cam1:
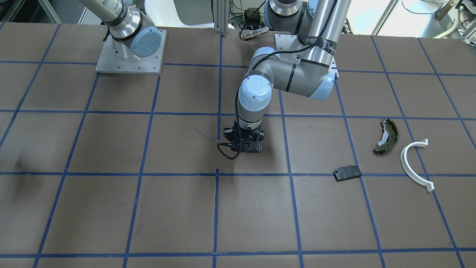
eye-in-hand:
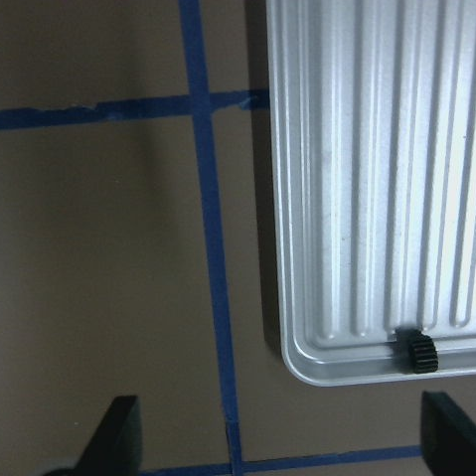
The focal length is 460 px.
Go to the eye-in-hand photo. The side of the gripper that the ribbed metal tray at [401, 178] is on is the right.
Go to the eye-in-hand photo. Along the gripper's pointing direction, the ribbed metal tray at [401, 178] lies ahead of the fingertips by 9.1 centimetres.
